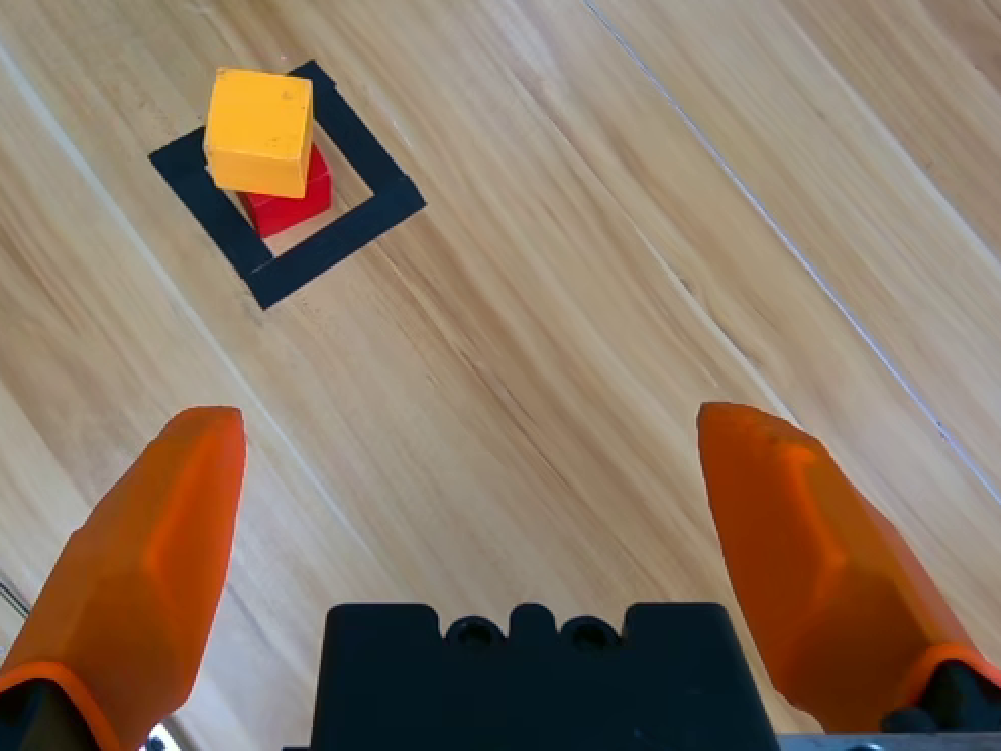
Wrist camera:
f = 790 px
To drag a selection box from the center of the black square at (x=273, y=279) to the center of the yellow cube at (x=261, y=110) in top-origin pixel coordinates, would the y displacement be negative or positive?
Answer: Negative
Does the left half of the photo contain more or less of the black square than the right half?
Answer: More
